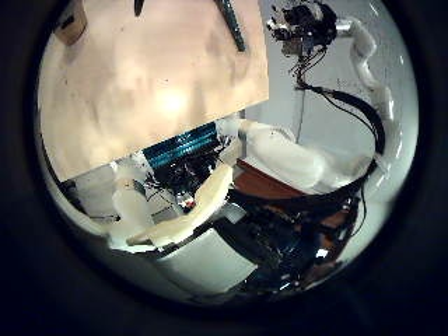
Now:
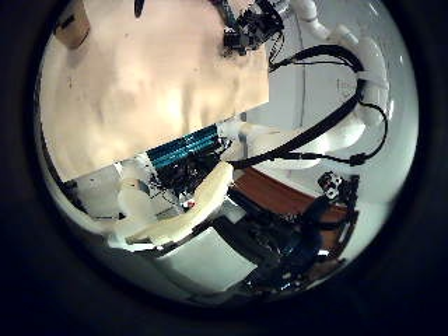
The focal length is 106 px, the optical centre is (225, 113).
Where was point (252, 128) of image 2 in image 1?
[252, 125]
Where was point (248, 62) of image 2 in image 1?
[248, 58]
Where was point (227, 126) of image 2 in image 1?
[226, 124]
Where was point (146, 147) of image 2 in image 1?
[143, 146]
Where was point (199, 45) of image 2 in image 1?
[198, 42]
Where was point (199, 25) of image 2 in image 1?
[198, 22]
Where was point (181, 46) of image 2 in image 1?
[179, 43]
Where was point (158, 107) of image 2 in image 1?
[156, 104]
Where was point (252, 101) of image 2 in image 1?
[252, 98]
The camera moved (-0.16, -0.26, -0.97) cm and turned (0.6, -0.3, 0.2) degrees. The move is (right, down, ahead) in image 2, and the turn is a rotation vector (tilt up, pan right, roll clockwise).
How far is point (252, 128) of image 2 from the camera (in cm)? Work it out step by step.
Same point in image 1: (252, 125)
Lens distortion: small
Corrected for the turn = (252, 125) rotated by (-0.6, 0.3, -0.2) degrees = (253, 126)
Shift in y = 126 - 128 = -2 px, too small to triangulate
Depth by eye: about 39.6 cm
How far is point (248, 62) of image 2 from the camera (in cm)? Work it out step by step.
Same point in image 1: (248, 58)
Lens distortion: small
Corrected for the turn = (248, 58) rotated by (-0.6, 0.3, -0.2) degrees = (248, 59)
Shift in y = 59 - 62 = -3 px, too small to triangulate
Depth by eye: about 51.3 cm
